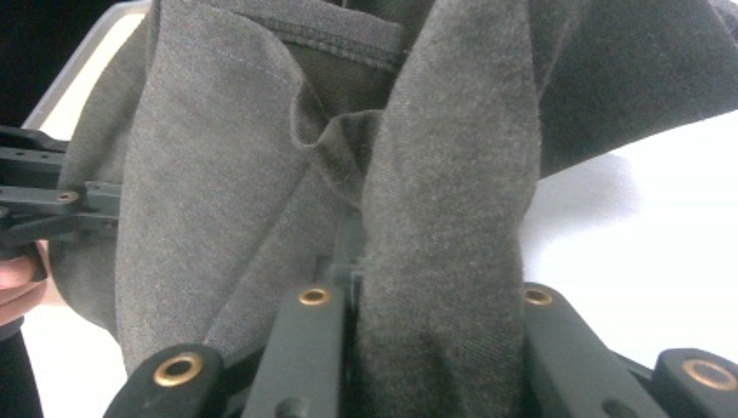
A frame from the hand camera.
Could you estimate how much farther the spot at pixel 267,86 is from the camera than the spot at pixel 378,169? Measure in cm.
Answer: 3.0
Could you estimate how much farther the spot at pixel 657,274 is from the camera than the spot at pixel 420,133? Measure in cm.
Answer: 7.0
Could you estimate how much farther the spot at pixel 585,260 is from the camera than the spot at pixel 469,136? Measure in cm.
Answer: 8.7
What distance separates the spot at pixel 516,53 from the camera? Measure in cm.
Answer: 6.5
